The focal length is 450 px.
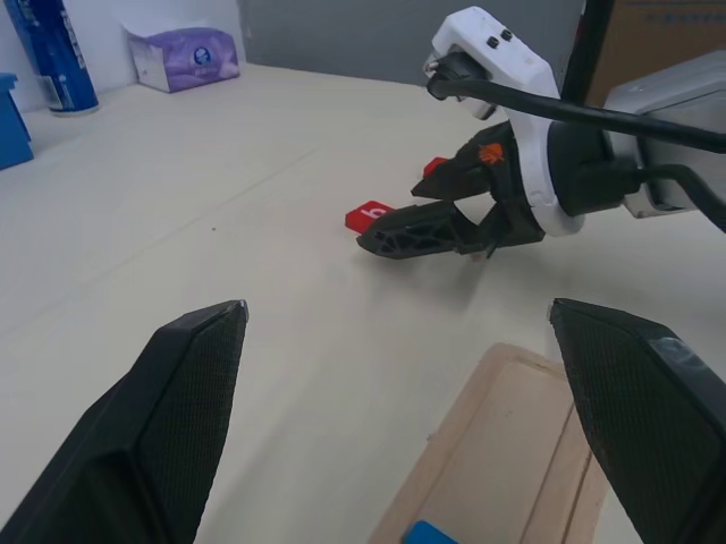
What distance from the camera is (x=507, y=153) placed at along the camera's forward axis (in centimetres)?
22.4

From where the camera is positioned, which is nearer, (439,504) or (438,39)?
(439,504)

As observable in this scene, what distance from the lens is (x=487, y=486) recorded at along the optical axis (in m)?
0.177

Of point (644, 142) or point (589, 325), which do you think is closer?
point (589, 325)

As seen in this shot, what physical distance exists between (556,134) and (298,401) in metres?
0.173

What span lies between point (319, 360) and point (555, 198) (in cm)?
14.2

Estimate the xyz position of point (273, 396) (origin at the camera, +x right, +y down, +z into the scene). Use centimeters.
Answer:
(-4.3, 6.0, 21.6)

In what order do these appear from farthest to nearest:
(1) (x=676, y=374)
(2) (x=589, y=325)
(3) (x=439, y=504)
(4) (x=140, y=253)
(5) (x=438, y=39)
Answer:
(4) (x=140, y=253) → (5) (x=438, y=39) → (3) (x=439, y=504) → (2) (x=589, y=325) → (1) (x=676, y=374)

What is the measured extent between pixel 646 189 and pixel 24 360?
0.320 meters

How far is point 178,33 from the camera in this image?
686mm

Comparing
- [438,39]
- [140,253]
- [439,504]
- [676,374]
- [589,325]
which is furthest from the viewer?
[140,253]

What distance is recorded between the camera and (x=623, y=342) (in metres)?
0.074

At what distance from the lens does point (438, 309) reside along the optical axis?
26.4 cm

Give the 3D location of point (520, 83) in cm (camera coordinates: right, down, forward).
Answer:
(7.2, -8.8, 20.8)

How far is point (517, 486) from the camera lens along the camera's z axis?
177 mm

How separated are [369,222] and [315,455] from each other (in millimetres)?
159

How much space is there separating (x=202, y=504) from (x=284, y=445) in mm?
124

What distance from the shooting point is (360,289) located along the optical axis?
10.93 inches

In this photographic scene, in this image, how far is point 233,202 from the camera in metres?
0.381

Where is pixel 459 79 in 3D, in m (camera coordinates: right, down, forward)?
(0.042, -0.084, 0.196)

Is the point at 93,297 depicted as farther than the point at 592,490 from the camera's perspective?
Yes

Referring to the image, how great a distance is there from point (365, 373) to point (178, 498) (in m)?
0.165

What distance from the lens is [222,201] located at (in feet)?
1.258
